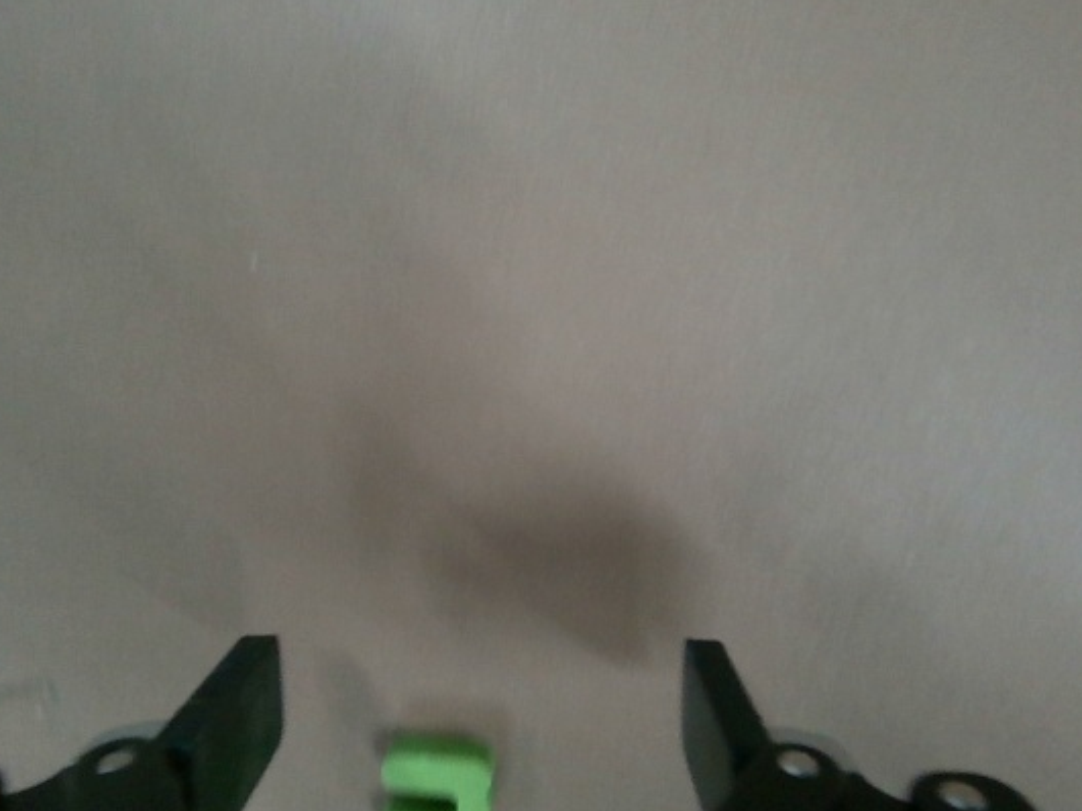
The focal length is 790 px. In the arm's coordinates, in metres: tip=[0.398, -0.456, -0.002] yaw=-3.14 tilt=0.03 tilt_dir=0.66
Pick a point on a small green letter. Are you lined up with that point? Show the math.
Small green letter: pixel (435, 797)
Spot straight below the gripper: (481, 690)
Gap right in the picture ≈ -0.011 m
Gap up in the picture ≈ -0.024 m
Picture right, in the arm's axes = (cos(yaw), sin(yaw)) = (cos(-3.14), sin(-3.14)) = (-1.000, -0.002)
Picture up, in the arm's axes = (-sin(yaw), cos(yaw)) = (0.002, -1.000)
Move = gap right × picture right + gap up × picture up = -0.011 × (-1.000, -0.002) + (-0.024) × (0.002, -1.000) = (0.011, 0.024) m
Goal = tip + move = (0.398, -0.456) + (0.011, 0.024) = (0.409, -0.432) m
Distance to move = √(0.011² + 0.024²) = 0.026 m
Lined up (within 0.02 m)? 0.026 ≥ 0.02, so no
